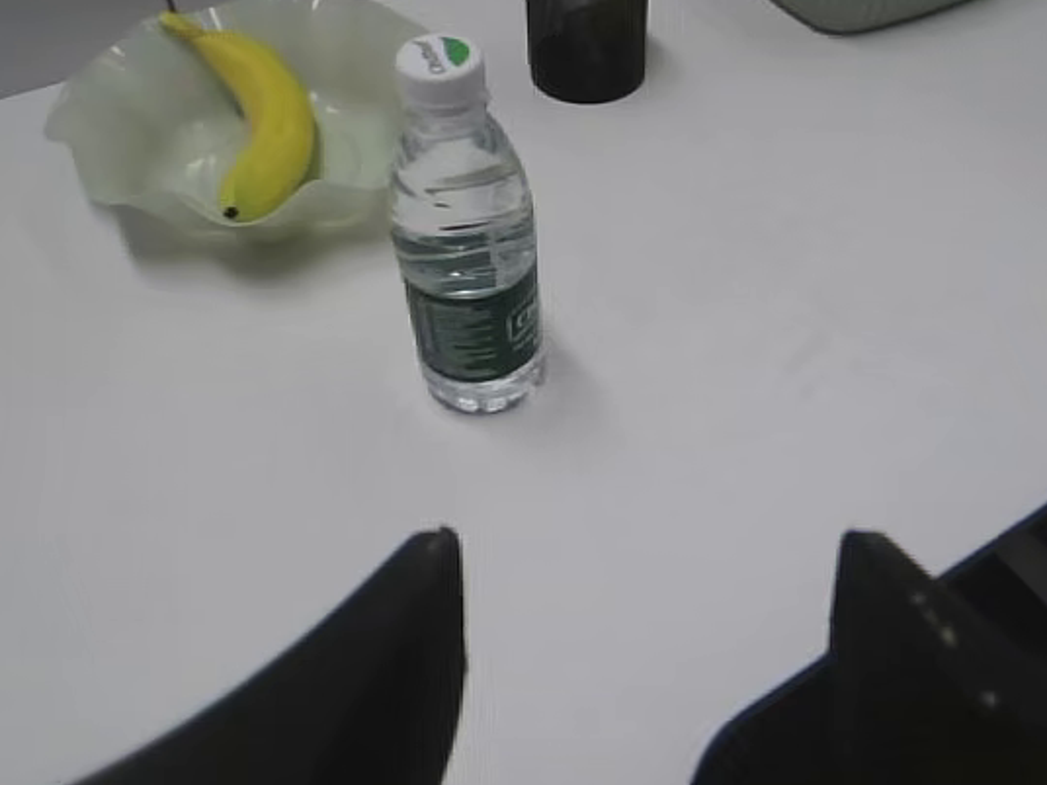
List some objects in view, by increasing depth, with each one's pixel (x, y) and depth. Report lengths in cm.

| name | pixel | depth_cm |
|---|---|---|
| clear plastic water bottle | [463, 235] | 37.0 |
| yellow banana | [274, 104] | 55.1 |

